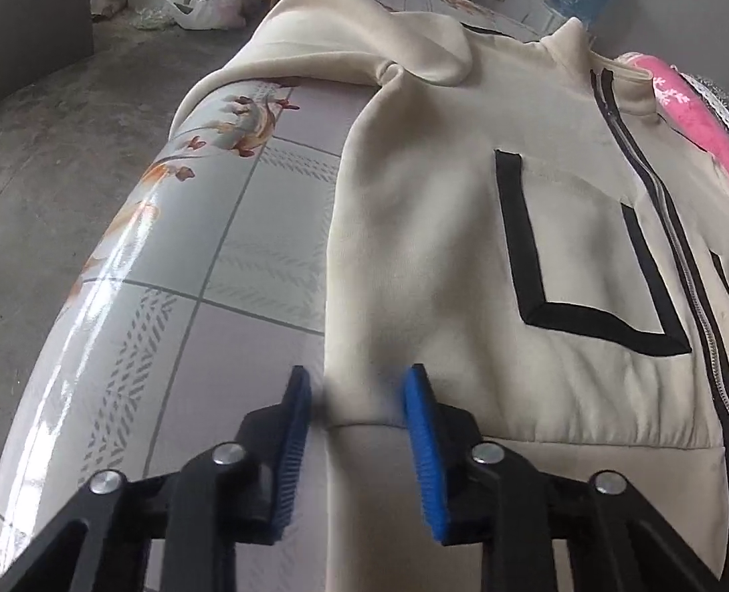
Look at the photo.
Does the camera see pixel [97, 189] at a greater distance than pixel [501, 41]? Yes.
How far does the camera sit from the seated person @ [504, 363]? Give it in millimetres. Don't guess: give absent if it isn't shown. absent
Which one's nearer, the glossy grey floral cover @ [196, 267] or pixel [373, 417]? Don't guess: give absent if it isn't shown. Pixel [373, 417].
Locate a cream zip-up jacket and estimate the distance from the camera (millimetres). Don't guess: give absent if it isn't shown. [524, 267], 181mm
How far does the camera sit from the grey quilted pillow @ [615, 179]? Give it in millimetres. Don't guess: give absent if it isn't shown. absent
